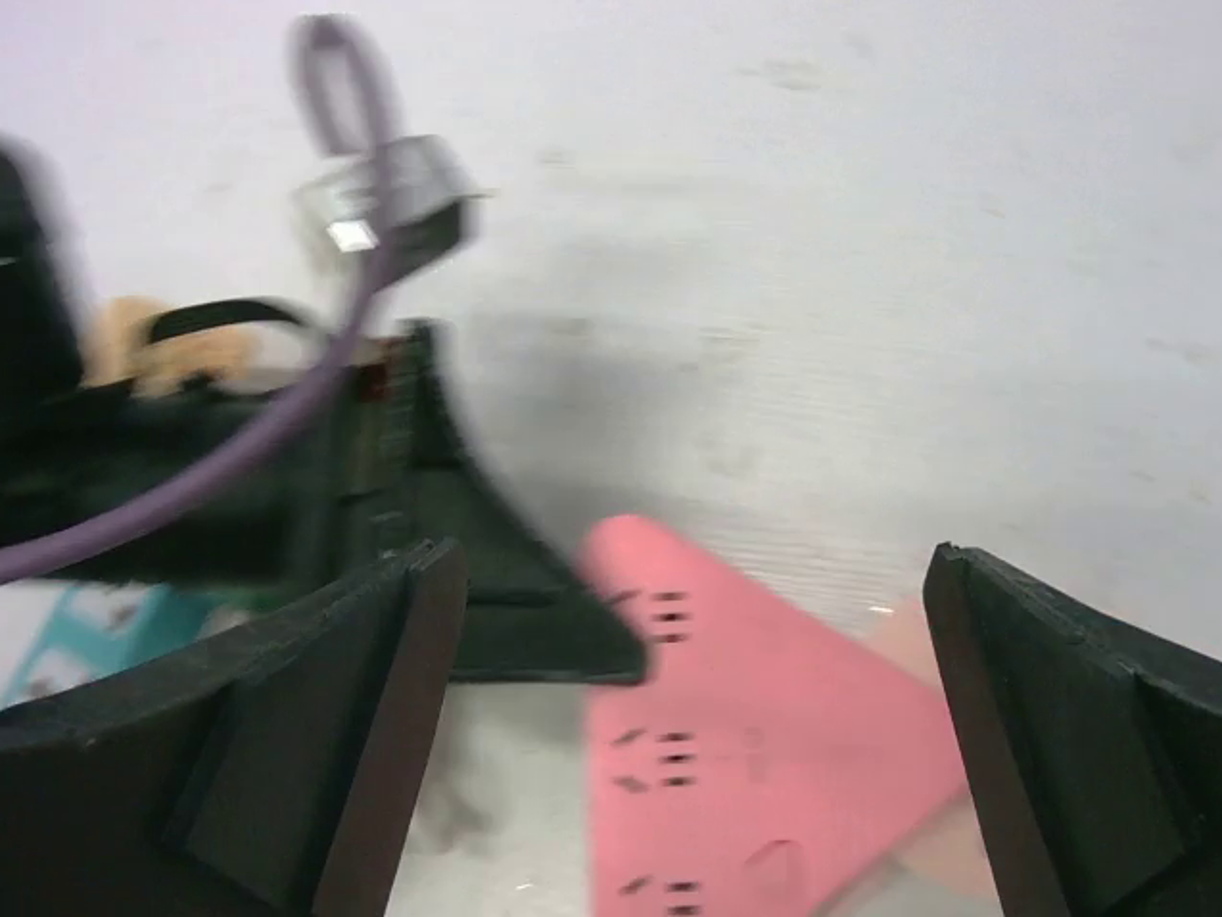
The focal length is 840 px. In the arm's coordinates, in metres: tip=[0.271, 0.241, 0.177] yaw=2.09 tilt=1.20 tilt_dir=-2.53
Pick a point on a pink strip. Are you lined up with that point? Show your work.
Pink strip: at (754, 735)
Spot straight below the gripper: (777, 627)
Offset right in the image ≈ -0.008 m
Offset up in the image ≈ -0.031 m
Image right, in the arm's axes = (cos(yaw), sin(yaw)) = (cos(2.09), sin(2.09)) = (-0.496, 0.868)
Image up, in the arm's axes = (-sin(yaw), cos(yaw)) = (-0.868, -0.496)
Move = offset right × image right + offset up × image up = -0.008 × (-0.496, 0.868) + (-0.031) × (-0.868, -0.496) = (0.031, 0.008) m
New position = tip + move = (0.271, 0.241) + (0.031, 0.008) = (0.302, 0.249) m
Length of the move = √(0.031² + 0.008²) = 0.032 m
Lined up (within 0.02 m)? 0.032 ≥ 0.02, so no
